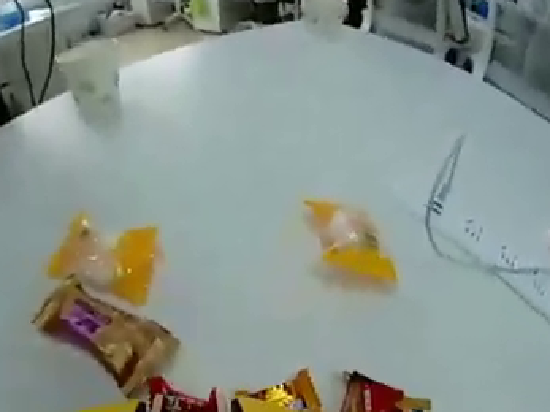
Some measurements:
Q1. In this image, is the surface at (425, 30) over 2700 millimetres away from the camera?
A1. no

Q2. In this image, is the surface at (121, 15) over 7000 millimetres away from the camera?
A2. no

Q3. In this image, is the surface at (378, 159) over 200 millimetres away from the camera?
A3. yes

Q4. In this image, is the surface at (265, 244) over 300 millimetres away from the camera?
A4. no

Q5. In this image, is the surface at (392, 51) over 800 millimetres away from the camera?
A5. no

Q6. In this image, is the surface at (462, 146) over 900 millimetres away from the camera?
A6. no

